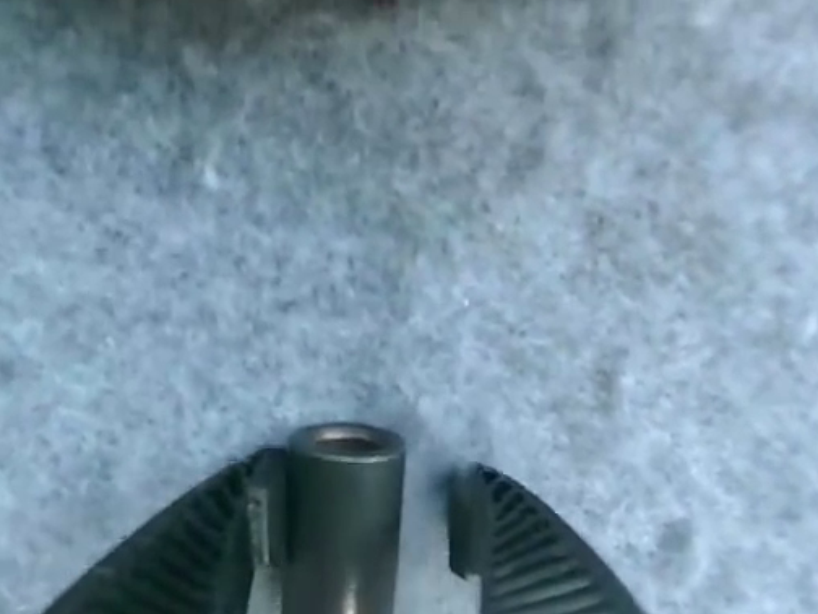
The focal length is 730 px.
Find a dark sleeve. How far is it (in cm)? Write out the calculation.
Position in the image: (341, 544)
Edge pixels: (285, 542), (398, 553)
Span in the image = √((398 − 285)² + (553 − 542)²) = 114 px
Real span ≈ 1.7 cm
Distance = focal length × real span ÷ span in the image = 730 × 1.7 ÷ 114 = 10.9 cm
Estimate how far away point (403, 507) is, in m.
0.120
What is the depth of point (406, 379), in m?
0.116
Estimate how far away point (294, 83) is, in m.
0.109
